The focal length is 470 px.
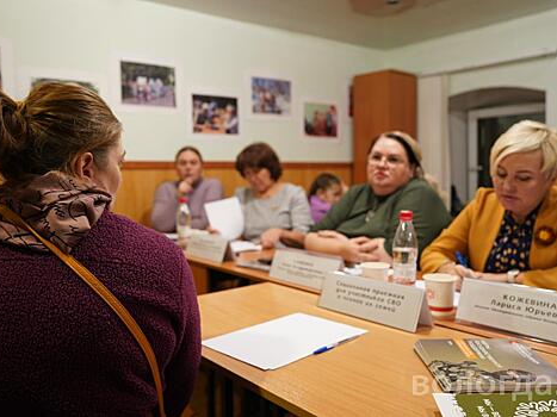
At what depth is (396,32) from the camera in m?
4.91

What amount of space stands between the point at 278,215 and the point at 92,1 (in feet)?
7.05

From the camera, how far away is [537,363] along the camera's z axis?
97 cm

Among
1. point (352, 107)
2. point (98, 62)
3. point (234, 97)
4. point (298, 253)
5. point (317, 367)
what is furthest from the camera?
point (352, 107)

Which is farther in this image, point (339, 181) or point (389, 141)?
point (339, 181)

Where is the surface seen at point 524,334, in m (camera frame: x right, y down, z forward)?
(0.60, 0.31, 1.19)

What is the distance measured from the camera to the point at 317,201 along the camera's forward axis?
149 inches

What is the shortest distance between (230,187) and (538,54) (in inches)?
119

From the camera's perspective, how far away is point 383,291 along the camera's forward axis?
1.33 metres

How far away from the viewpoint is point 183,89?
13.1 ft

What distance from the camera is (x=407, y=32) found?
4914 millimetres

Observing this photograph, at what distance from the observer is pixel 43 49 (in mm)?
3309

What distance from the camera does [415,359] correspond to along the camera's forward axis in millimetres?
1051

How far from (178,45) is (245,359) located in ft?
11.3

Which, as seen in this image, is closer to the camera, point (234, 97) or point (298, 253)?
point (298, 253)

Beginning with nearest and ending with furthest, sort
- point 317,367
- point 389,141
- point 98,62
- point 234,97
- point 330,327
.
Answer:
point 317,367 < point 330,327 < point 389,141 < point 98,62 < point 234,97

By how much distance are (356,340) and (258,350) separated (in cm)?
25

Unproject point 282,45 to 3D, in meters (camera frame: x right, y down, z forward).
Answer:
(0.03, -1.61, 4.67)

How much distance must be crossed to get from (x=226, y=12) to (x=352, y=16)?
1.17 m

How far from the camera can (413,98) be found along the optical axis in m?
5.25

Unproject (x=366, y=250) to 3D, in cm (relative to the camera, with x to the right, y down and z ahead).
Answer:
(37, 18, 199)

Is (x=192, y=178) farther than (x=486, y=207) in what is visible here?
Yes

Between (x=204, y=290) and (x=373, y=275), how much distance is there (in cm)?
109
